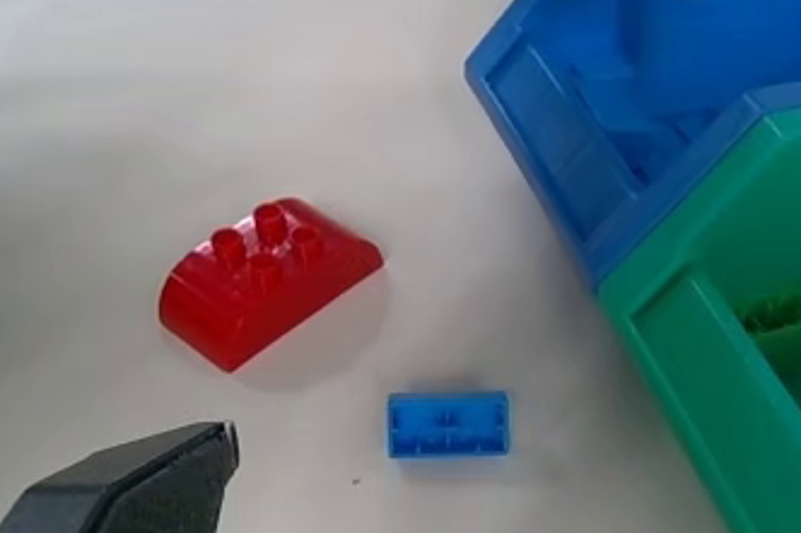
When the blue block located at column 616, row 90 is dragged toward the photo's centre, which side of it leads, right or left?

left

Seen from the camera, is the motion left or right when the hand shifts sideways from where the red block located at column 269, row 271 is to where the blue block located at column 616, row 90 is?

right

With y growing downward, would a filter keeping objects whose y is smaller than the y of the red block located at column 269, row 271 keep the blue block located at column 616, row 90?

yes

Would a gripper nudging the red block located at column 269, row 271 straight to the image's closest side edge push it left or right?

left

